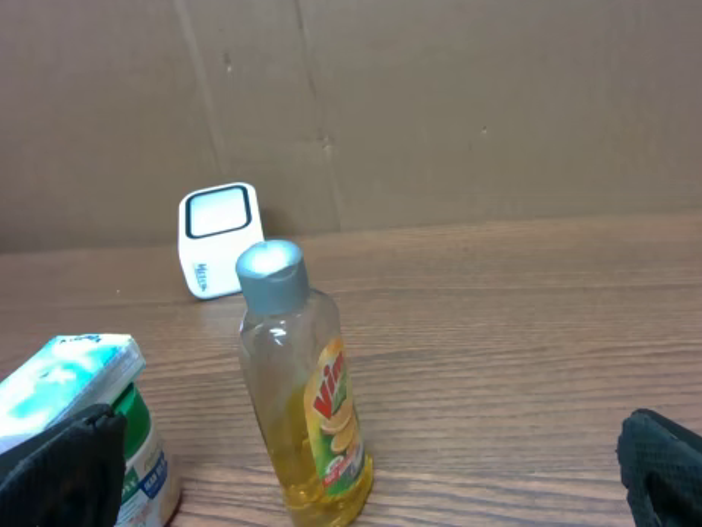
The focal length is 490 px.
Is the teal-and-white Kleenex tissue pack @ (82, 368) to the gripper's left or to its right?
left
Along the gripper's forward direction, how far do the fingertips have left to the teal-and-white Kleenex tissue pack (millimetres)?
around 132 mm
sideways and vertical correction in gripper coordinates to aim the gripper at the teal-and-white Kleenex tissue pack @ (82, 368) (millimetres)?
157 mm left, 88 mm down
